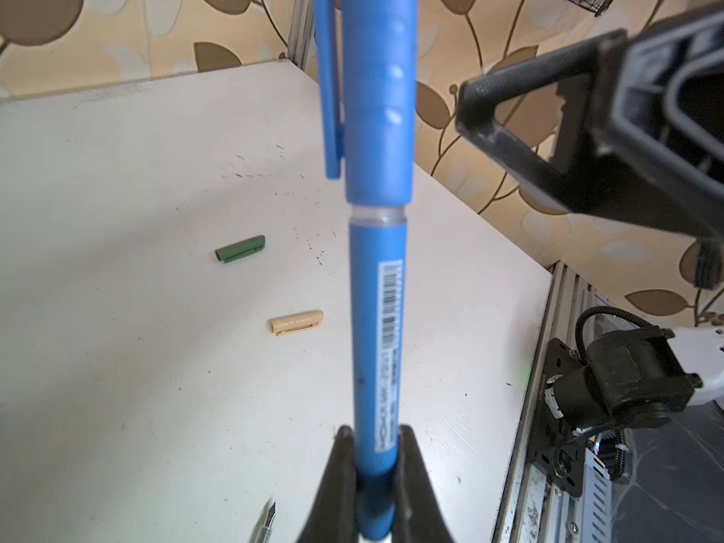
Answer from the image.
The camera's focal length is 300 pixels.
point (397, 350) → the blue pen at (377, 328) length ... 8 millimetres.
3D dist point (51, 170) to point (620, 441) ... 764 millimetres.
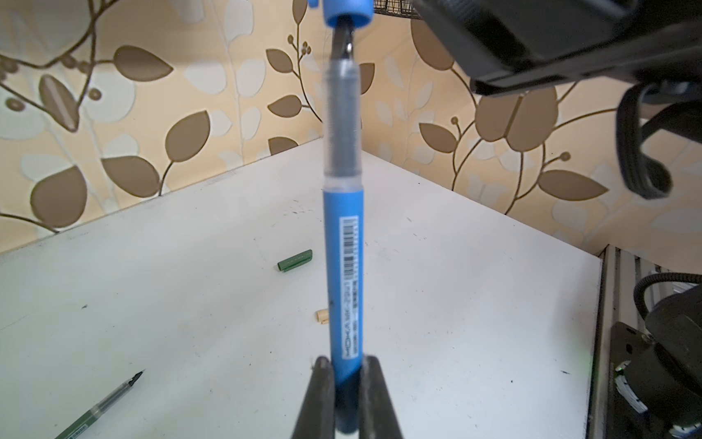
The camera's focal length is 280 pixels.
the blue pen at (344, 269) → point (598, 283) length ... 572 millimetres.
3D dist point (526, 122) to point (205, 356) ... 668 millimetres.
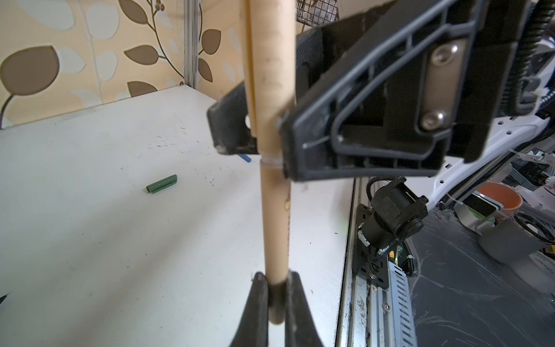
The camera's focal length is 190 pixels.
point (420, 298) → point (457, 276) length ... 150 millimetres.
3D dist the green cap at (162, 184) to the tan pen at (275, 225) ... 382 millimetres.
